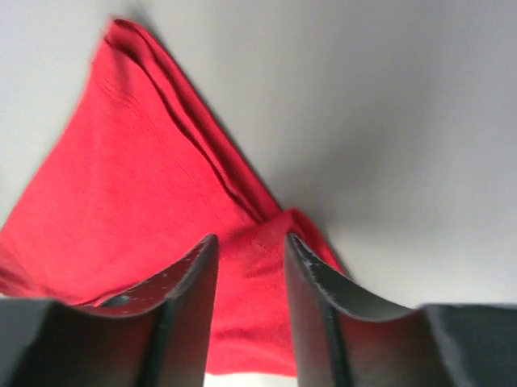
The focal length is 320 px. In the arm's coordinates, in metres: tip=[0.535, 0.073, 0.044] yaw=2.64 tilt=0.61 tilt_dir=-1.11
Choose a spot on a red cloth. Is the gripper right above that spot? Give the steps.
Red cloth: pixel (142, 176)
Spot straight below the gripper: (271, 217)
Gap right in the picture ≈ -0.087 m
Gap up in the picture ≈ 0.003 m
Picture right, in the arm's axes = (cos(yaw), sin(yaw)) = (cos(2.64), sin(2.64)) = (-0.877, 0.481)
Picture up, in the arm's axes = (-sin(yaw), cos(yaw)) = (-0.481, -0.877)
Move = gap right · picture right + gap up · picture up = -0.087 · (-0.877, 0.481) + 0.003 · (-0.481, -0.877) = (0.075, -0.044) m
Target = tip + move = (0.535, 0.073) + (0.075, -0.044) = (0.610, 0.029) m
Distance to move = √(0.075² + (-0.044)²) = 0.087 m
Lined up (within 0.02 m)? 0.087 ≥ 0.02, so no
